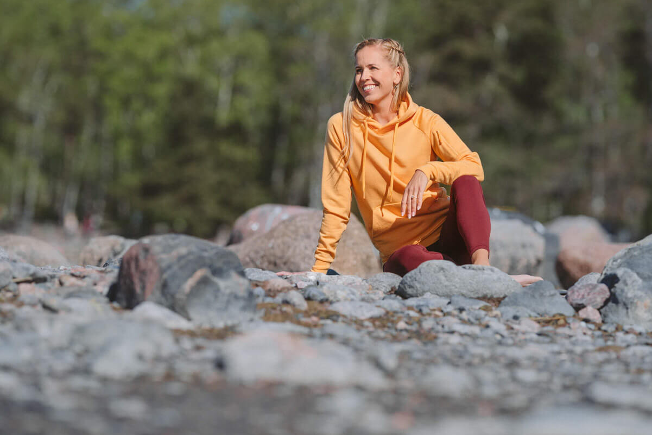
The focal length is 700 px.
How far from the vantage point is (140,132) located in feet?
102

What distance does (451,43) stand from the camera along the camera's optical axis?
25158 mm

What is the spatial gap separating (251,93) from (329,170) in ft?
82.3

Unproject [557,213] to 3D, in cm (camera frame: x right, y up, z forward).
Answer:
(832, 14, 2500)

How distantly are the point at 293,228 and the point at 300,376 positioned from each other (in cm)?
482

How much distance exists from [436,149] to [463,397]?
2697 mm

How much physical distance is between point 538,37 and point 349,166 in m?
23.0

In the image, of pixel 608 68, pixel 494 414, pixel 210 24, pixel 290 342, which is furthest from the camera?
pixel 210 24

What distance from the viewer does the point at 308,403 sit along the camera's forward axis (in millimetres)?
2201

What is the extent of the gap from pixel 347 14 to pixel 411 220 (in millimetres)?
23754

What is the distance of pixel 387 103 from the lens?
476 cm

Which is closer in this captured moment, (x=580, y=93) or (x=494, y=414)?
(x=494, y=414)

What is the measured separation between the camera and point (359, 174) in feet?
15.8

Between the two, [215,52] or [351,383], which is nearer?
[351,383]

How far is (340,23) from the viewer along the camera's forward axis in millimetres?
26475

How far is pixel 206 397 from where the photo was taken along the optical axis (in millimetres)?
2222

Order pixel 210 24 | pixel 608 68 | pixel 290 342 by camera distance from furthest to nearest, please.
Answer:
1. pixel 210 24
2. pixel 608 68
3. pixel 290 342

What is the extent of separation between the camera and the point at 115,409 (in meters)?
2.07

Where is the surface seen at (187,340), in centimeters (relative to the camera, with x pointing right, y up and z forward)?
(-57, -50, 288)

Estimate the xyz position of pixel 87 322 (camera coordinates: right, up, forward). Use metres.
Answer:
(-0.96, -0.42, 2.87)

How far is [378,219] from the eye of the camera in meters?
4.75

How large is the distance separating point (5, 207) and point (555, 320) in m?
33.3
